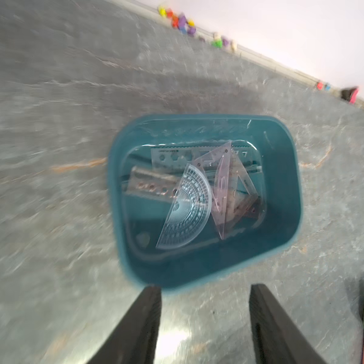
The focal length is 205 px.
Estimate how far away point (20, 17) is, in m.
0.208
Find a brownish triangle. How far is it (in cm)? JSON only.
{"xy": [222, 188], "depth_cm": 30.7}
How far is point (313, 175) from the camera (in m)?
0.408
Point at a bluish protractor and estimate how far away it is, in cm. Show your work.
Location: (189, 208)
Endpoints: (171, 205), (209, 218)
Apparent span = sqrt((209 - 171)**2 + (218 - 205)**2) = 40 px
True span ~ 5.7 cm
Distance from the camera = focal length * true span / apparent span = 205 * 5.7 / 40 = 29.2 cm
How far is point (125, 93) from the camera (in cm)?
25.2
